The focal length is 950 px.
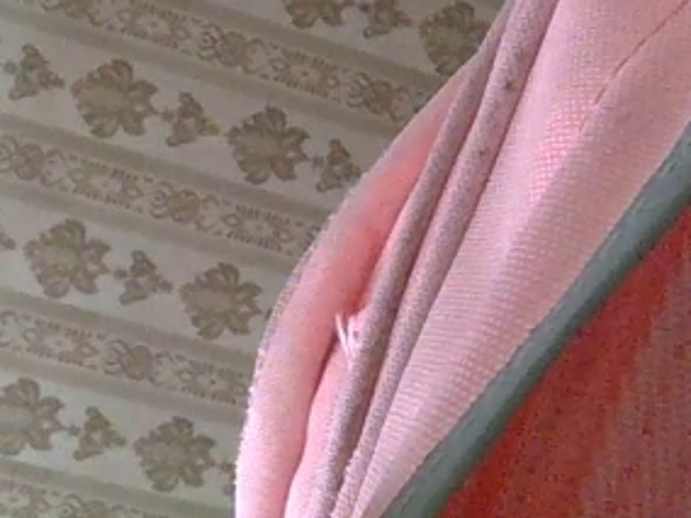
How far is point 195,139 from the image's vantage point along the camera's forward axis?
813 mm

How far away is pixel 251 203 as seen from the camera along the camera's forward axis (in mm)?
828

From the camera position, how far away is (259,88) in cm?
81.8

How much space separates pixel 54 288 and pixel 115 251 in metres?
0.059

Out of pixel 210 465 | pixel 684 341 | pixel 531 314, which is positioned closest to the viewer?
pixel 531 314

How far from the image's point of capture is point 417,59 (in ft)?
2.756

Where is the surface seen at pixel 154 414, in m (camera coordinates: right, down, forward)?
(-0.167, 0.135, 0.834)

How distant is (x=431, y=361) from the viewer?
0.293 ft

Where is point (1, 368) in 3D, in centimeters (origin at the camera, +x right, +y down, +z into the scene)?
(-29.1, 9.2, 80.5)

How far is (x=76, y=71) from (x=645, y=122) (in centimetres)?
75.5

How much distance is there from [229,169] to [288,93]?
83mm

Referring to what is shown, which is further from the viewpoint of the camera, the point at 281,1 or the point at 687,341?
the point at 281,1

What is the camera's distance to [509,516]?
9.9 cm

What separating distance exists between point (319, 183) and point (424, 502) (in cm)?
76.5

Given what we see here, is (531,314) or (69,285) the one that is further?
(69,285)

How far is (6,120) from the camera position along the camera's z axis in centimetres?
78.1

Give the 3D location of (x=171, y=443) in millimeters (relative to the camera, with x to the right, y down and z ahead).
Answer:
(-153, 161, 840)

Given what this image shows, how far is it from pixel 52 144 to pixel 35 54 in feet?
0.249

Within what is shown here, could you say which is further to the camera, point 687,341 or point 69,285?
point 69,285

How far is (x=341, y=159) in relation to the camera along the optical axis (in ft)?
2.751

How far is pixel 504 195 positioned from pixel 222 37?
0.742m

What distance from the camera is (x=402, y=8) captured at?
832 millimetres

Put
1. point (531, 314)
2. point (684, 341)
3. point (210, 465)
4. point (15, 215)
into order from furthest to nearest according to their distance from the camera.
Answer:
1. point (210, 465)
2. point (15, 215)
3. point (684, 341)
4. point (531, 314)
